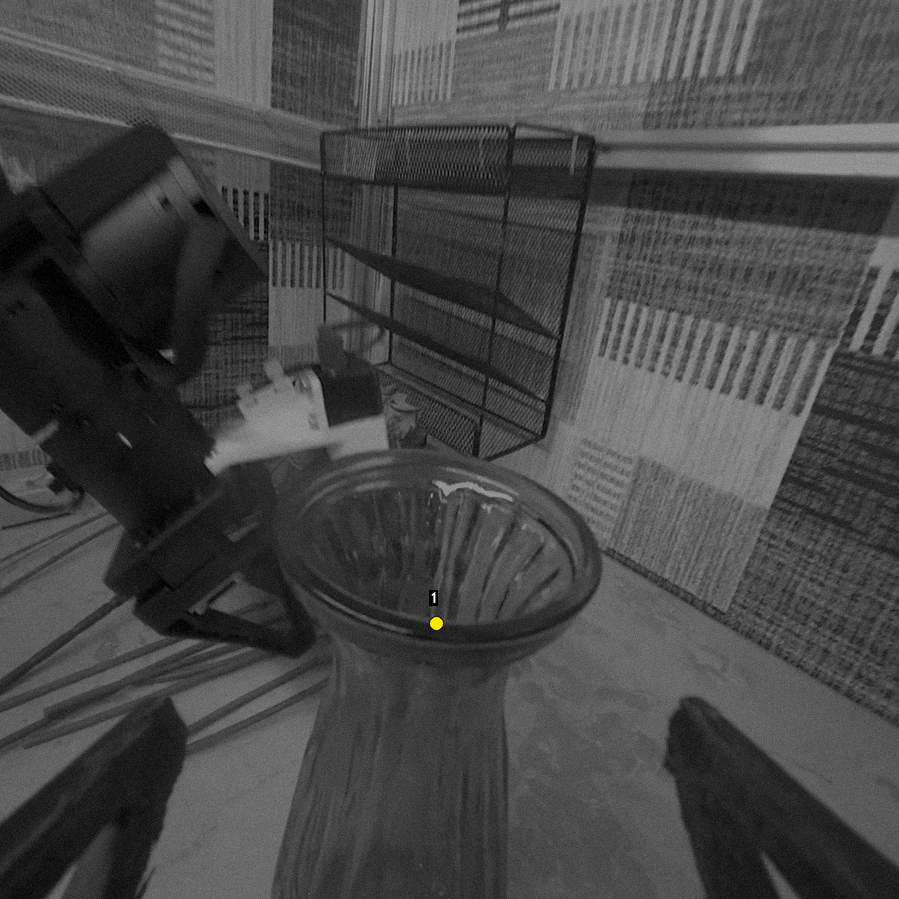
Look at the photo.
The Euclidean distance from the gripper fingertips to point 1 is 2.7 centimeters.
